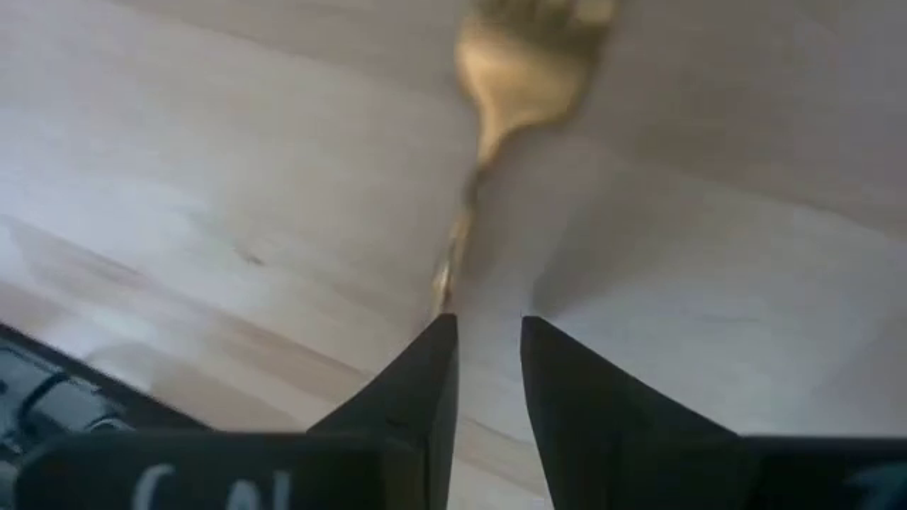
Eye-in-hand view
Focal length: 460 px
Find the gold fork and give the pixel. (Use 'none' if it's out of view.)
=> (527,64)
